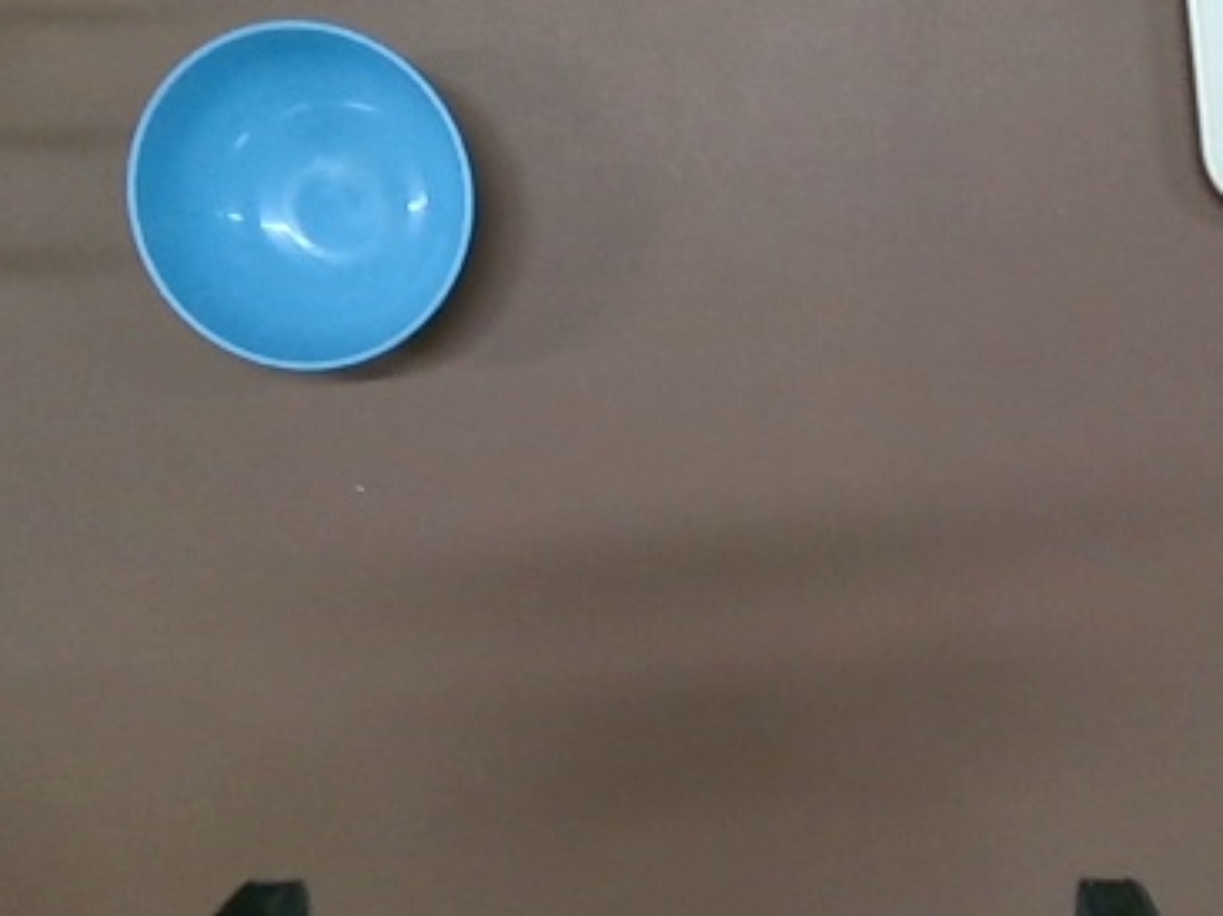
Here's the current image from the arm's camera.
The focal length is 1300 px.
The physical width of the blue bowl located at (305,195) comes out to 0.14 metres.
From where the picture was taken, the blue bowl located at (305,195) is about 0.55 metres away.
